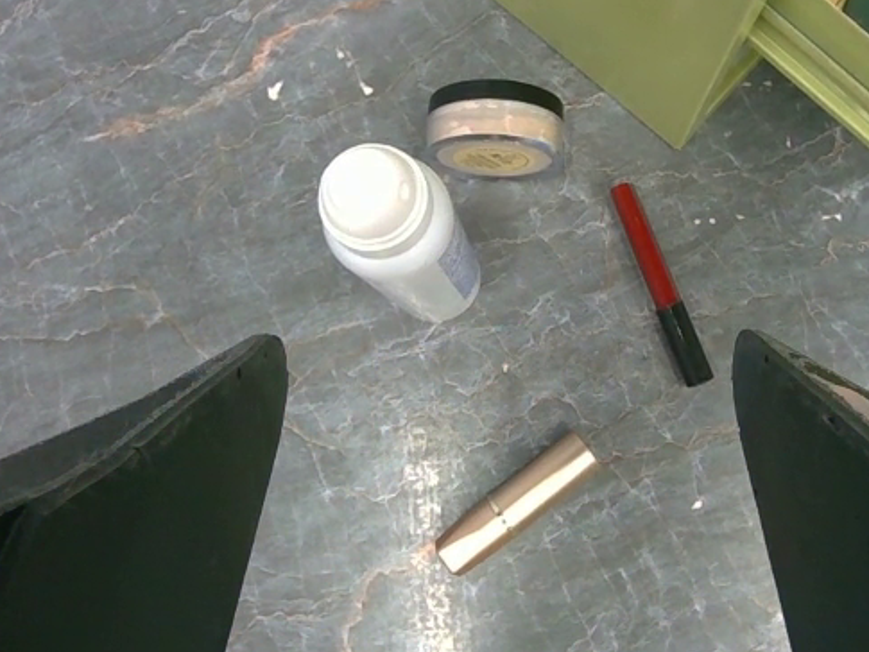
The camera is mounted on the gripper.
If motion from the rose-gold tube @ (563, 466)'s position to the white bottle @ (395, 235)'s position continued one more equal step, would it end up to the left or right of the white bottle @ (395, 235)?
[A] left [B] right
[A]
Would it be false to say the rose-gold tube @ (563, 466) is to the left of the white bottle @ (395, 235) from the camera's view?
[A] yes [B] no
[A]
